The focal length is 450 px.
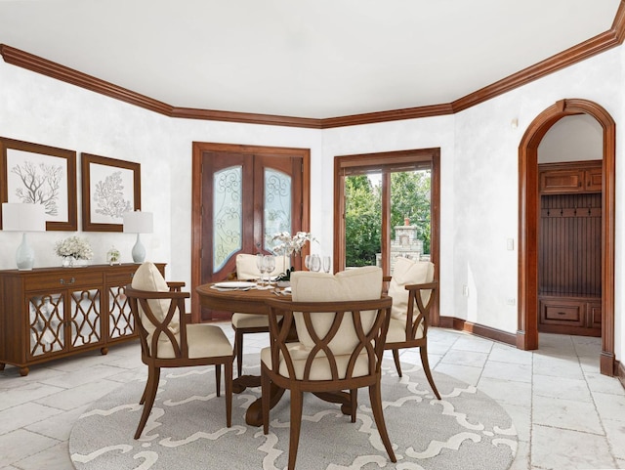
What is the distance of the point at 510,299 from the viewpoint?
4750mm

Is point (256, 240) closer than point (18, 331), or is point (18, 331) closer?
point (18, 331)

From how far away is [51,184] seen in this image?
4293 millimetres

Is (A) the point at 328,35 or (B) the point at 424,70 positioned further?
(B) the point at 424,70

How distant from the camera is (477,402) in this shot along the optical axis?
304cm

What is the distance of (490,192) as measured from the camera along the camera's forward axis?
505 cm

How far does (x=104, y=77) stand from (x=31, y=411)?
3320 millimetres

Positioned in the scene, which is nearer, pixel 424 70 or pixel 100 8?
pixel 100 8

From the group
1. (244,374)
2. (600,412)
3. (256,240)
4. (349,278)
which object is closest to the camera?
(349,278)

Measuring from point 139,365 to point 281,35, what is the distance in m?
3.09

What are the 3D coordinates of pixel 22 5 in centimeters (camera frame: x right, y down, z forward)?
(-210, -166, 326)

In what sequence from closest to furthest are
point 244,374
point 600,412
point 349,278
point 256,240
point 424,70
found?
point 349,278
point 600,412
point 244,374
point 424,70
point 256,240

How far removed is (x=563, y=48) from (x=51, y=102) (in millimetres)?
4761

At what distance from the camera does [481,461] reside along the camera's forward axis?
222 cm

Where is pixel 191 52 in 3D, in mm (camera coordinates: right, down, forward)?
(-1093, -1655, 4082)

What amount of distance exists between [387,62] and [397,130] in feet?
5.50

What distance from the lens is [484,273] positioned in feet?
16.8

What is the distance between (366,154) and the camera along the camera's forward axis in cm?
607

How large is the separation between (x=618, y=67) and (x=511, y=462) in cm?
326

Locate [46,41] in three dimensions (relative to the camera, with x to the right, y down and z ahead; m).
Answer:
(-2.26, -1.64, 3.82)

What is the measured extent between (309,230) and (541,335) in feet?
10.4

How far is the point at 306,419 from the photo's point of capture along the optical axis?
2.74 metres

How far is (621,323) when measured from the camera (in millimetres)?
3492
